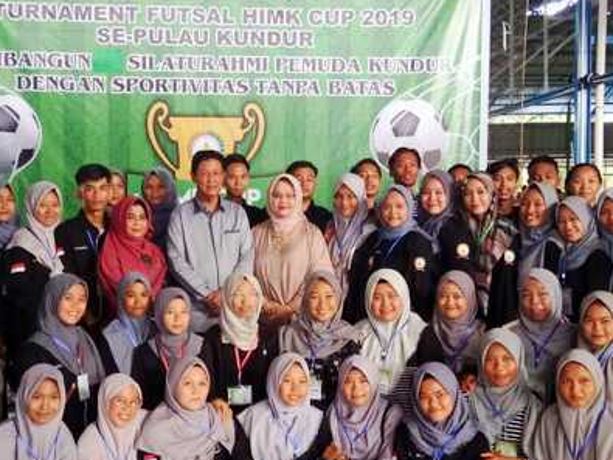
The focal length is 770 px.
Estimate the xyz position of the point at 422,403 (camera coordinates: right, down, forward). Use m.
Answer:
(0.45, 0.67, 2.98)

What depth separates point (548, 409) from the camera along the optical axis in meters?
3.07

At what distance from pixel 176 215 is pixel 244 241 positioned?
14.7 inches

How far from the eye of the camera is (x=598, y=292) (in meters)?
3.11

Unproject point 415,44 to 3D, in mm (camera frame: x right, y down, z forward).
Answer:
(692, -1190, 4981)

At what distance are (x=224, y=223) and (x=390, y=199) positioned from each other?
0.84 meters

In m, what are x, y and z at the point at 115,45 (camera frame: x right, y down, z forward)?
(-1.22, -1.17, 4.83)

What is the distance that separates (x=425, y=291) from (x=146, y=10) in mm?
2557

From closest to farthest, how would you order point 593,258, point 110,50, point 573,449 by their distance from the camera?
point 573,449 < point 593,258 < point 110,50

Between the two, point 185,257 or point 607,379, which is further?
point 185,257

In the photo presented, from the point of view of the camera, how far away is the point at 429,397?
2.96 meters

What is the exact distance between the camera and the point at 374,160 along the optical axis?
192 inches

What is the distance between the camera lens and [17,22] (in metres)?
4.74

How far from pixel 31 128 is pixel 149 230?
1.41 m

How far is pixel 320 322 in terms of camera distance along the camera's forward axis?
10.9 feet

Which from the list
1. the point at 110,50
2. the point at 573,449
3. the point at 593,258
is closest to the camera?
the point at 573,449

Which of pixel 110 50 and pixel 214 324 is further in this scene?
pixel 110 50

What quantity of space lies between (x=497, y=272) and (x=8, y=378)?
7.66ft

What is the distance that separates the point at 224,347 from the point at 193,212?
0.78m

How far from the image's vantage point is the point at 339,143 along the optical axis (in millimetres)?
5002

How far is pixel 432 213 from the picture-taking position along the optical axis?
4.02m

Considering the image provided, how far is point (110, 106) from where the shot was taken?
4863mm

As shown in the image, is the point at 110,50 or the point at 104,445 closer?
the point at 104,445
